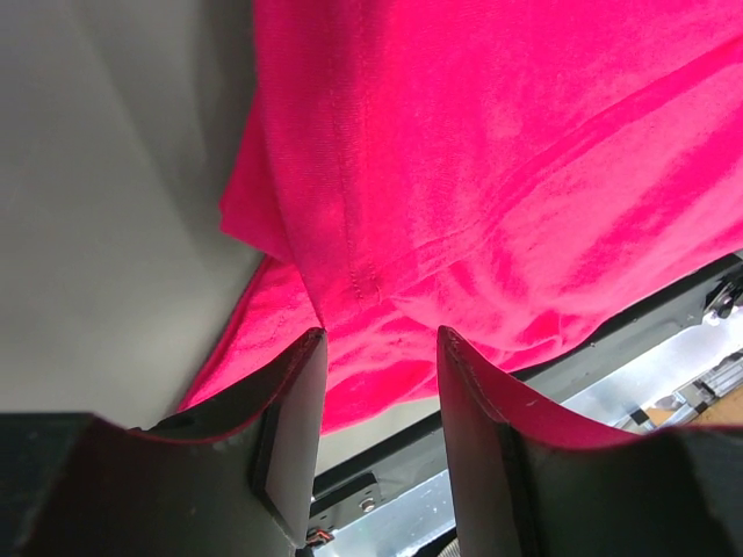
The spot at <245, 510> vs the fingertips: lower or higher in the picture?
Lower.
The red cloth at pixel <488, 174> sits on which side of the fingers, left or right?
Right.
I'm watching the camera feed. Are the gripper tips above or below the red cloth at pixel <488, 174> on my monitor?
Below.
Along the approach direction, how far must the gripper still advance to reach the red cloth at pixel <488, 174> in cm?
Approx. 4.5cm.
